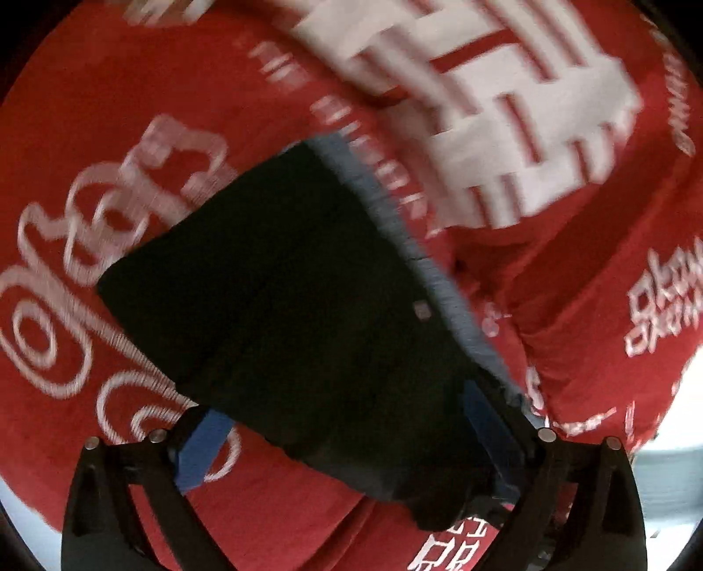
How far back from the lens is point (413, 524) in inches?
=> 8.3 in
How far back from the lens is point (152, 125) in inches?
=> 4.5 in
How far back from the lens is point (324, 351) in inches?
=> 6.0 in
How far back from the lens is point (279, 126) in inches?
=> 7.2 in
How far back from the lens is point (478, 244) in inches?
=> 11.8 in
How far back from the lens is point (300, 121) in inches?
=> 7.7 in
